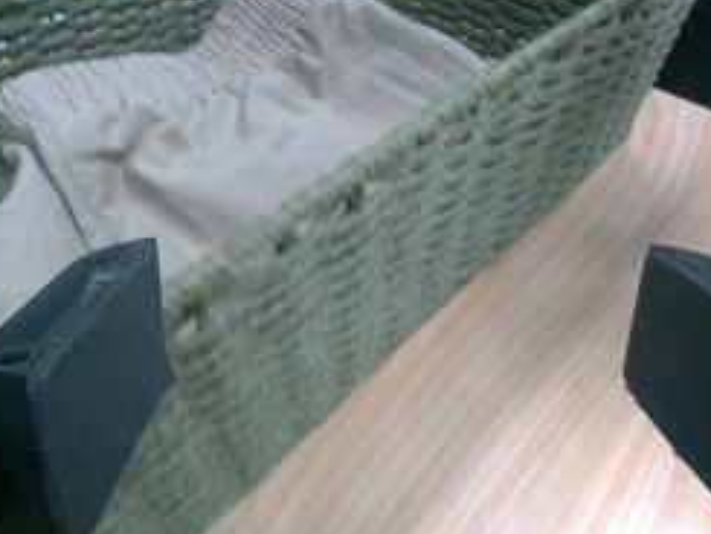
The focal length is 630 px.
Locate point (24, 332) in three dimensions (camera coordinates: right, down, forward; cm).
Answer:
(-3.7, 0.7, 7.0)

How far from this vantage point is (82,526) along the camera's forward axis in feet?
0.23

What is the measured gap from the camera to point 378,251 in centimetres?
19.6

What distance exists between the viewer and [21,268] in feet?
0.76

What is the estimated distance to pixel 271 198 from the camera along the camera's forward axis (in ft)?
0.89

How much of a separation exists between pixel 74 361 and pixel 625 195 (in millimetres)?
330

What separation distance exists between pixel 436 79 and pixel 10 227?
225mm

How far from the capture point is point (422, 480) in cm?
22.9

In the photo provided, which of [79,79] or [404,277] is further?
[79,79]

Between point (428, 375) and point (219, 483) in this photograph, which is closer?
point (219, 483)

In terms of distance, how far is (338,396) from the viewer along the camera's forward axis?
240mm

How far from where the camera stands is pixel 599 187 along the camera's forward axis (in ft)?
1.14

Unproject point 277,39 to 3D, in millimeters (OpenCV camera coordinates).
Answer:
(-44, -127, 349)

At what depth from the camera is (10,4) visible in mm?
313

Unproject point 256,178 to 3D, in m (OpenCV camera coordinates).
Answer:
(-0.043, -0.039, 0.274)

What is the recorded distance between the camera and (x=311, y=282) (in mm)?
173

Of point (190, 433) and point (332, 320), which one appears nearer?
point (190, 433)

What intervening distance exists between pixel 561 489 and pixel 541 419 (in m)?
0.03

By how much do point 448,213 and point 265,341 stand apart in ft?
0.29

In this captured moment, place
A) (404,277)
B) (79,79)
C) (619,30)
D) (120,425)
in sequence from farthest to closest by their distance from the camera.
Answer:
(79,79)
(619,30)
(404,277)
(120,425)

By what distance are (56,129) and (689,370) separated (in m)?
0.26

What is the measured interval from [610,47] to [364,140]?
0.13 metres

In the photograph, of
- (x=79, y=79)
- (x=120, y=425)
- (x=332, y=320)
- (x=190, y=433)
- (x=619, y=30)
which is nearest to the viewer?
(x=120, y=425)
